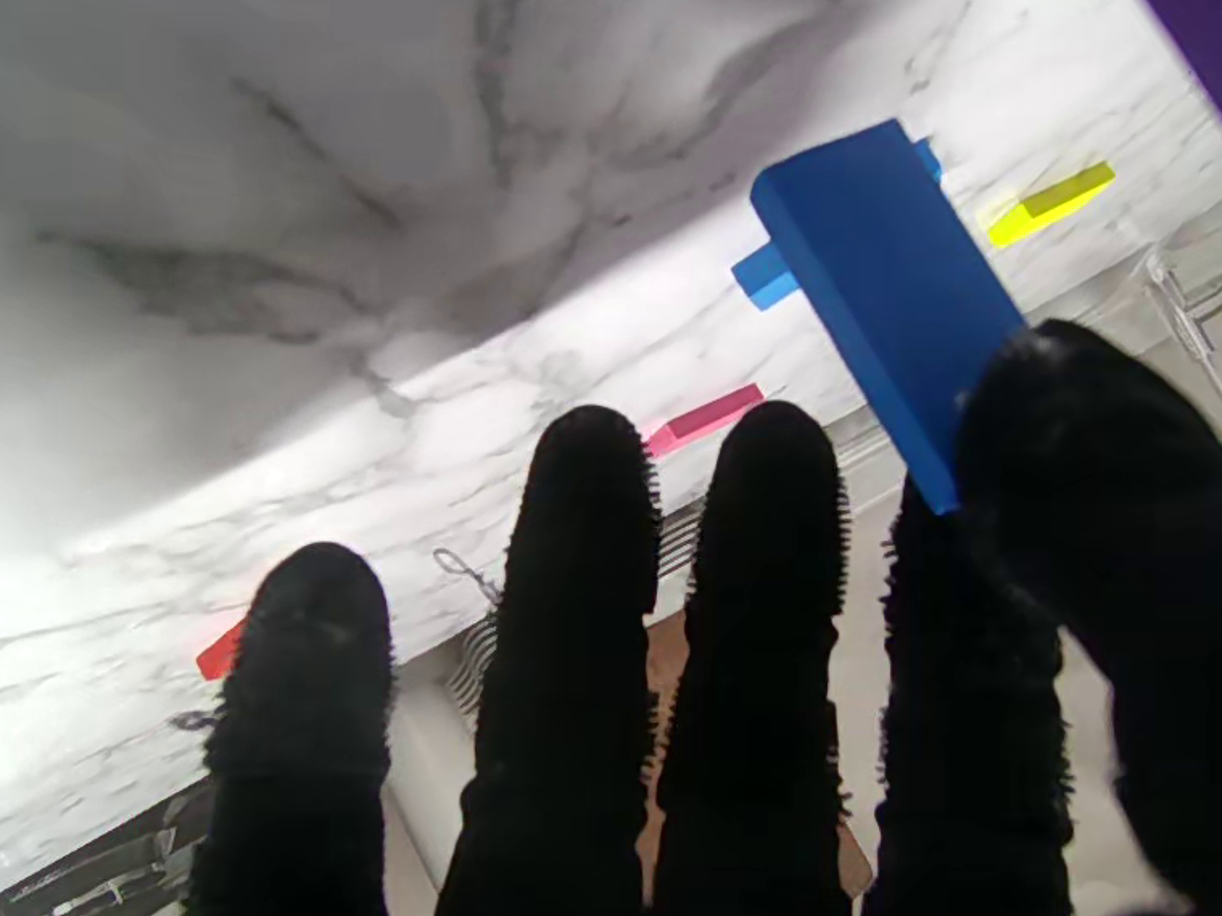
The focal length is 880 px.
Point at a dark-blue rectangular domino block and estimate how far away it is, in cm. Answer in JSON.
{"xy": [889, 305], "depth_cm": 9.1}
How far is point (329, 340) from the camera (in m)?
0.108
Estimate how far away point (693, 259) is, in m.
0.156
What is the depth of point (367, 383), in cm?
12.7
